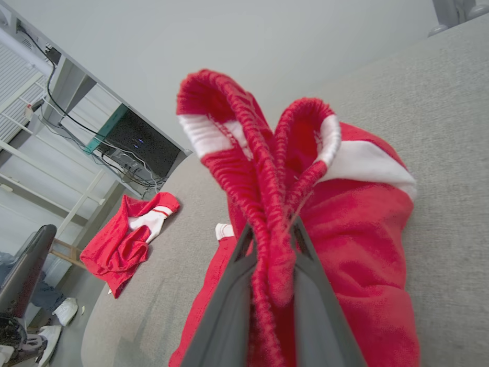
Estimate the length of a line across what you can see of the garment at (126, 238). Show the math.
True size ≈ 18.5 cm
Opposite edges: (98, 277), (161, 192)
Size in the image = √((161 − 98)² + (277 − 192)²) = 106 px
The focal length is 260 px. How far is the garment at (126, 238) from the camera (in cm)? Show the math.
Distance from the camera = focal length × true size ÷ size in the image = 260 × 18.5 ÷ 106 = 45.4 cm
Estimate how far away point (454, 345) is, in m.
0.13
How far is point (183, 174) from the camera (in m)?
0.56
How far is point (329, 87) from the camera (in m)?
0.38
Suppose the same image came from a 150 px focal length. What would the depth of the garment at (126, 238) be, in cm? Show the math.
Distance from the camera = focal length × true size ÷ size in the image = 150 × 18.5 ÷ 106 = 26.2 cm
